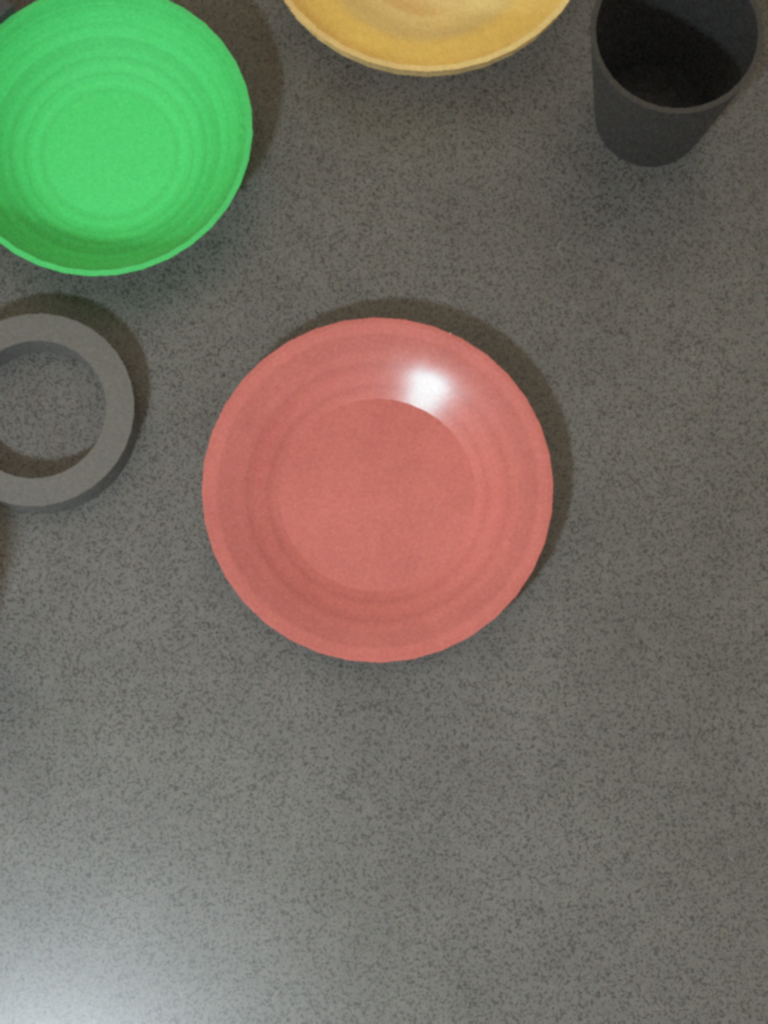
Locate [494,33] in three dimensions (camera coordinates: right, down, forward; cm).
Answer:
(6.2, -26.8, 115.2)

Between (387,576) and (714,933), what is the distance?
0.254 m

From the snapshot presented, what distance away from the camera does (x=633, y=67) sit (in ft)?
3.803

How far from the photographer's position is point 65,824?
1.088m

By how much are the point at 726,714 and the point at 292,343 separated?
0.306 metres

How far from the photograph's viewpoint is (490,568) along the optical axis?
3.603 feet

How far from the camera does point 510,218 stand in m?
1.148

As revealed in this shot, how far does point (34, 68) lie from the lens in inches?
45.18

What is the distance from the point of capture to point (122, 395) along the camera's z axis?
3.628 feet

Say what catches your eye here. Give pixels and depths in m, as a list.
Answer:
- plate [377, 490]: 1.116 m
- bowl [115, 133]: 1.154 m

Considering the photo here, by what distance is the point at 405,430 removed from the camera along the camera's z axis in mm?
1122

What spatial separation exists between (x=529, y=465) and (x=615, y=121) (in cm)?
18.8

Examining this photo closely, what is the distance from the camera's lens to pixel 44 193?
1.147 meters

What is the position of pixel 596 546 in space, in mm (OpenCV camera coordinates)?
(115, 19, 1114)

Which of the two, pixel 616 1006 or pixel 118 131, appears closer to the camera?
pixel 616 1006

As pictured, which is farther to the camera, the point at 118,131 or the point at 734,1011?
the point at 118,131

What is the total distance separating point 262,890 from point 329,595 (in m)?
0.159

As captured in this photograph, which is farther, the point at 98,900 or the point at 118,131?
the point at 118,131
